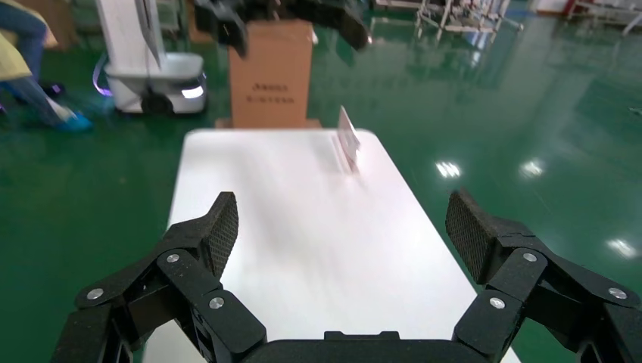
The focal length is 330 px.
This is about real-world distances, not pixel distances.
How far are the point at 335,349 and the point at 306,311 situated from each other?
0.526m

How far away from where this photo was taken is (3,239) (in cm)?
127.7

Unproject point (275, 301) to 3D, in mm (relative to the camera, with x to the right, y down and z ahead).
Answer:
(-83, 201, 570)

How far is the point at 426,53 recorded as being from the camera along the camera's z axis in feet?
11.921

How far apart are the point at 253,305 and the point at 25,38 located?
1.740m

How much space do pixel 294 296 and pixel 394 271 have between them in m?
0.196

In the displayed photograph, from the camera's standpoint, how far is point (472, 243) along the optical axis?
125mm

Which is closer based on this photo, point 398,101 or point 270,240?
point 270,240

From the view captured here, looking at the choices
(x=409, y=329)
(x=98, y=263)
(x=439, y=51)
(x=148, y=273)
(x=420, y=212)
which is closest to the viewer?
(x=148, y=273)

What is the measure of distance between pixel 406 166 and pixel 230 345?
208.7 cm

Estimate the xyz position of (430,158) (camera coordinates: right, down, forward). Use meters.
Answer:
(0.704, -0.176, 2.167)

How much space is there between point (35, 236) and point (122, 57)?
92.1 centimetres

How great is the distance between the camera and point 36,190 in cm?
147.5

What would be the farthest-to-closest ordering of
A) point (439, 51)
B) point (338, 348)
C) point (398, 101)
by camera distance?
point (439, 51), point (398, 101), point (338, 348)

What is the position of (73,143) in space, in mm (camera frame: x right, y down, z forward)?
(-1338, -224, 1749)

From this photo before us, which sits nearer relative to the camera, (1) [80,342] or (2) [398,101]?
(1) [80,342]

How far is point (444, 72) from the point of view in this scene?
3.249m

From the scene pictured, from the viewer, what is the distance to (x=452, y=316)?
0.566 m

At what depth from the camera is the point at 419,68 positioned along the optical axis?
10.755ft

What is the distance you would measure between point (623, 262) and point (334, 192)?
1.739 metres

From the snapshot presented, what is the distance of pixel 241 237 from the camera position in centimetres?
66.5

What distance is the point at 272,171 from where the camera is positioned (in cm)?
82.2

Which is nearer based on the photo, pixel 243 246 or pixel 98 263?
pixel 243 246
